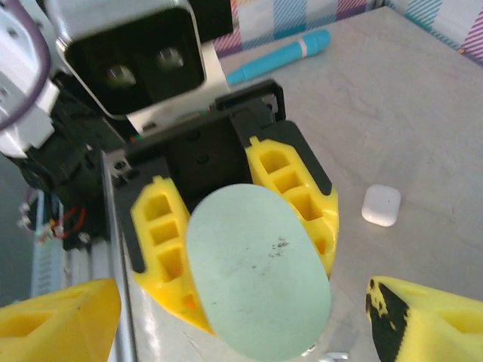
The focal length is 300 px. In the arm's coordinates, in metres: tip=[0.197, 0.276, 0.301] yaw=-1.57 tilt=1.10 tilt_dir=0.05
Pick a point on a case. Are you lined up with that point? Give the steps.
Case: pixel (257, 271)
Spot straight below the gripper: (242, 293)
Gap right in the picture ~ 0.006 m
Gap up in the picture ~ 0.004 m
Picture right, in the arm's axes = (cos(yaw), sin(yaw)) = (cos(-1.57), sin(-1.57)) = (0.001, -1.000)
Picture up, in the arm's axes = (-sin(yaw), cos(yaw)) = (1.000, 0.001)
Move = gap right * picture right + gap up * picture up = 0.006 * (0.001, -1.000) + 0.004 * (1.000, 0.001) = (0.004, -0.006) m
Target = tip + move = (0.197, 0.276) + (0.004, -0.006) = (0.201, 0.270) m
Length of the move = sqrt(0.004**2 + (-0.006)**2) = 0.007 m
Lined up (within 0.02 m)? 0.007 < 0.02, so yes
